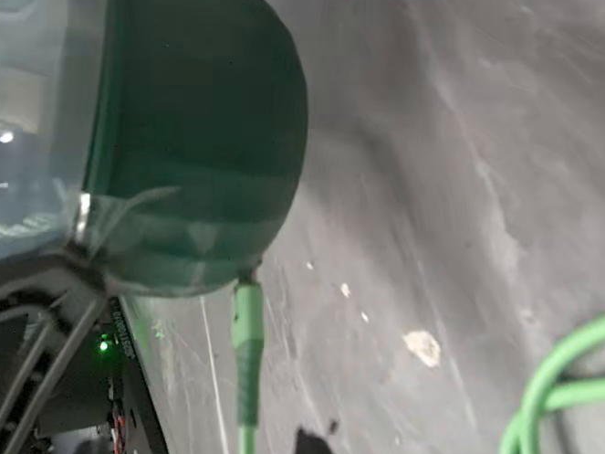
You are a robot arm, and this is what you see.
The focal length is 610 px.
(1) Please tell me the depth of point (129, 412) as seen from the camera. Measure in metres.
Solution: 0.428 m from the camera.
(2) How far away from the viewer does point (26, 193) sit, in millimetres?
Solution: I'd say 117 mm.
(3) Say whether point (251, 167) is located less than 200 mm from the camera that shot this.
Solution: yep
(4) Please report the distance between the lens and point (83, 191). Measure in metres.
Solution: About 0.120 m.
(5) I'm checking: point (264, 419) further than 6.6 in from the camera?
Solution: yep
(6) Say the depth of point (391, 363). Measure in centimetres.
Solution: Looks like 19.8 cm.
